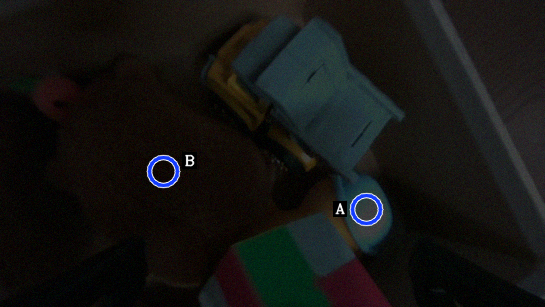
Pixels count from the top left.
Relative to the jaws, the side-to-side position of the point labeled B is 4.3 cm left.
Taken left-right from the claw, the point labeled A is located 5.1 cm right.
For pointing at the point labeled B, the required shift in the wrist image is up.
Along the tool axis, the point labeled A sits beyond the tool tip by 5.2 cm.
